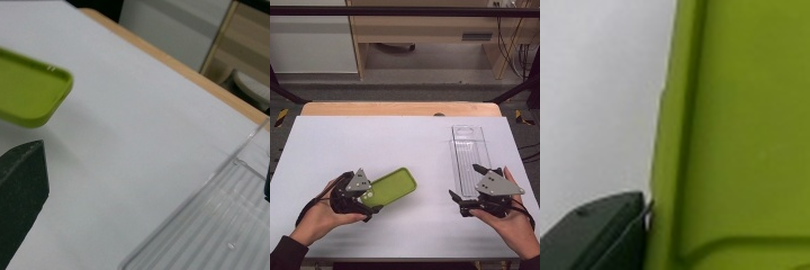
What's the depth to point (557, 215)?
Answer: 19.6 cm
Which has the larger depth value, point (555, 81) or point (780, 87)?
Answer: point (555, 81)
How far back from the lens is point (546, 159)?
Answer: 20.8 cm
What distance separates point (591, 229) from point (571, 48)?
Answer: 15.4 cm
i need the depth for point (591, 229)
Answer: 8.4 cm
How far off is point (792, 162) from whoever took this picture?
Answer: 9.5 cm
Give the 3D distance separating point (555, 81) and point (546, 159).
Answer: 3.1 cm
